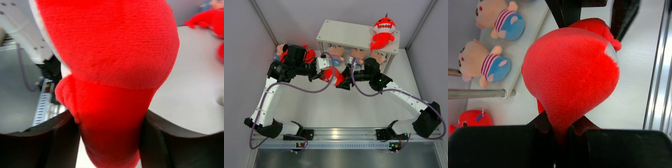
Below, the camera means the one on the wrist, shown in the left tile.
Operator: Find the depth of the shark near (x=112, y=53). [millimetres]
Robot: 73 millimetres.
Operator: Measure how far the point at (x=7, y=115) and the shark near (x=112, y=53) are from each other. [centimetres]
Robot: I get 59.3 centimetres.
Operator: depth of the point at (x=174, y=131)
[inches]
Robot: Around 2.8 inches.
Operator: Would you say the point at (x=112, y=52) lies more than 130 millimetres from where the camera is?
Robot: no
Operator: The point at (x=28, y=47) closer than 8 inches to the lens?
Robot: no
